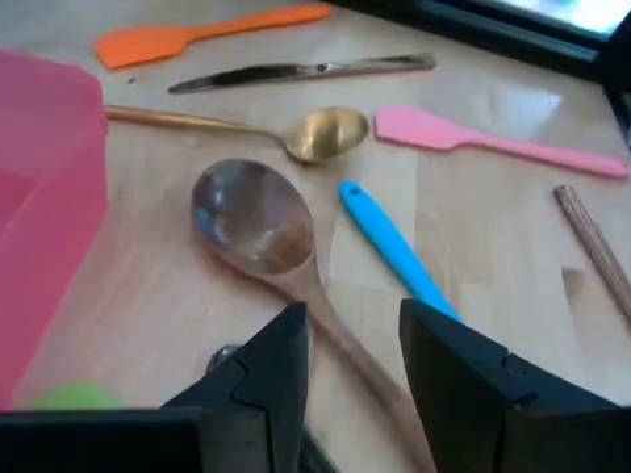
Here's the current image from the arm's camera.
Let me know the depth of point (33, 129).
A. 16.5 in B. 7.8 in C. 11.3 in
B
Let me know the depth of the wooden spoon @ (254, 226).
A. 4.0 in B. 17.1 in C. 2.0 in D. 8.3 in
D
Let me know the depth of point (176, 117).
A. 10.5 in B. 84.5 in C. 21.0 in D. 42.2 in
A
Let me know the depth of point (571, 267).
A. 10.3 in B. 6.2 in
A
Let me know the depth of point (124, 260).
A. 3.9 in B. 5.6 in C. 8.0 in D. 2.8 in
C
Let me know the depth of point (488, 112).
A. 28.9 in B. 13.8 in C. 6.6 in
B
